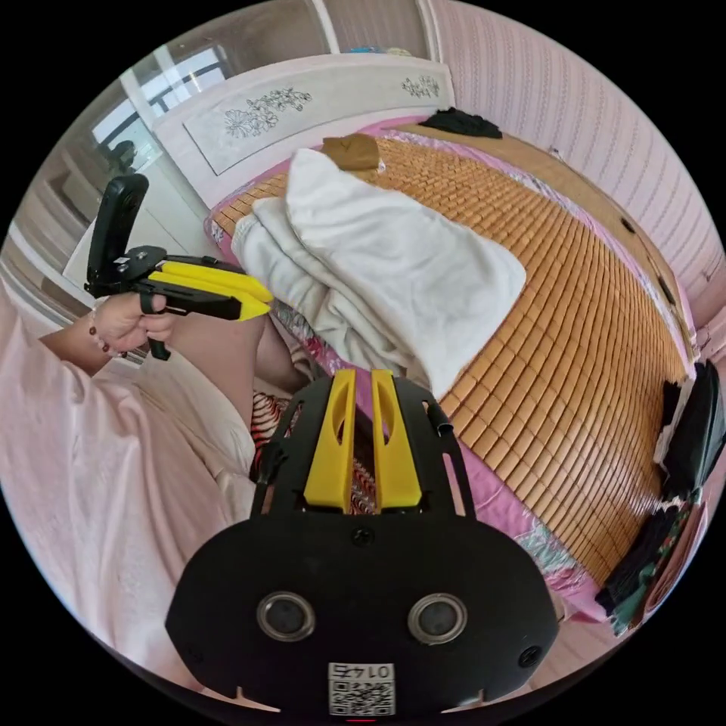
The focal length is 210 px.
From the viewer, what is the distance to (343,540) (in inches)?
1.69

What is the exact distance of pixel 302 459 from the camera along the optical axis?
6.9 centimetres

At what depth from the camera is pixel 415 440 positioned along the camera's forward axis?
7.6 centimetres

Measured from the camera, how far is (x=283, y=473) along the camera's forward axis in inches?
2.52

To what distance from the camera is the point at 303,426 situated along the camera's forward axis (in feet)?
0.266

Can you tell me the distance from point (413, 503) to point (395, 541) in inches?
0.64

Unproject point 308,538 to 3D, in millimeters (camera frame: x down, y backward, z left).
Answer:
(42, -43, 14)

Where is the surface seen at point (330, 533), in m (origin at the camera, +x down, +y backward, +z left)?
(0.041, -0.044, 0.008)

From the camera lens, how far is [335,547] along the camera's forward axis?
0.041 metres

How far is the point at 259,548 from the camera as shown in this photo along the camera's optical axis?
0.039 meters

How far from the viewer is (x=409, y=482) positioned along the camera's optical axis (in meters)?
0.062

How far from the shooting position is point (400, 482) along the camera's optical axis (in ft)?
0.205

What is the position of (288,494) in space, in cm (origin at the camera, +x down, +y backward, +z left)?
(3.9, -5.8, 2.4)
